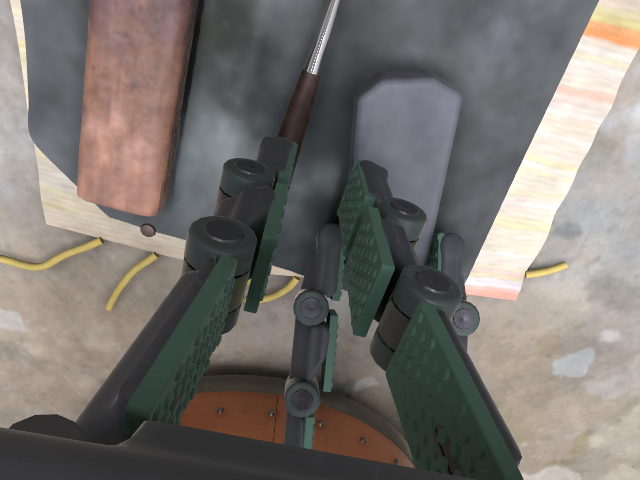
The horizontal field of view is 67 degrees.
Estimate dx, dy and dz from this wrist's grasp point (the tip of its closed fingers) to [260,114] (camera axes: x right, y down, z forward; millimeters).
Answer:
(-26, -42, 43)

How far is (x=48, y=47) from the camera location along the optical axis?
19.9cm

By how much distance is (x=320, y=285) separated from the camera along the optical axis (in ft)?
0.701

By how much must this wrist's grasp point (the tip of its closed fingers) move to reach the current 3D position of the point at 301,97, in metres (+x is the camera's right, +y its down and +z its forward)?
(-0.007, -0.046, 0.031)

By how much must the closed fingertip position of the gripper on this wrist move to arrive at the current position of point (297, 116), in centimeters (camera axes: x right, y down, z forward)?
(-0.9, -3.9, 3.4)

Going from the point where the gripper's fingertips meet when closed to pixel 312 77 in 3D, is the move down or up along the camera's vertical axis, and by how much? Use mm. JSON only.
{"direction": "up", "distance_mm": 53}

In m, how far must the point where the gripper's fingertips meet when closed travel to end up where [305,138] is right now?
0.059

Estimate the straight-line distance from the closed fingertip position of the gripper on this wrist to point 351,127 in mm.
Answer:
61

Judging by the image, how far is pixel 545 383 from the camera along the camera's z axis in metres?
0.642

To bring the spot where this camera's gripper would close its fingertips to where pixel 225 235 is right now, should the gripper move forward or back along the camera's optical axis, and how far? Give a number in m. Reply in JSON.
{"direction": "back", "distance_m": 0.061}

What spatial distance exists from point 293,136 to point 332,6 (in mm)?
53

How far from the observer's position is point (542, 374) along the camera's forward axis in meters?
0.634

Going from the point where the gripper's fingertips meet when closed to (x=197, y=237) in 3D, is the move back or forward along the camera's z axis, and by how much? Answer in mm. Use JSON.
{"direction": "back", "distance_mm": 64}

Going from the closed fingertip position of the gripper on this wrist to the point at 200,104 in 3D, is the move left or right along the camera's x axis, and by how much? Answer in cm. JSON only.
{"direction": "left", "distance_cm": 5.1}

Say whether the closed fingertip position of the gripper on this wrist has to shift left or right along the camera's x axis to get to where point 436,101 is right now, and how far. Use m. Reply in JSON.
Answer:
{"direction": "right", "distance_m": 0.047}

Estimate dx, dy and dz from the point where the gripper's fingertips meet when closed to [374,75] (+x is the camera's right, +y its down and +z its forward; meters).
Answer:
(0.023, -0.055, 0.030)

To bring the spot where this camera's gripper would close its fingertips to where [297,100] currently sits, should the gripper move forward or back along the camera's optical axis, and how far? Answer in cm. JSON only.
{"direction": "forward", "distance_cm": 3.2}

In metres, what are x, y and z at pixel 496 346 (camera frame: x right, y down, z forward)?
(0.223, 0.134, 0.610)
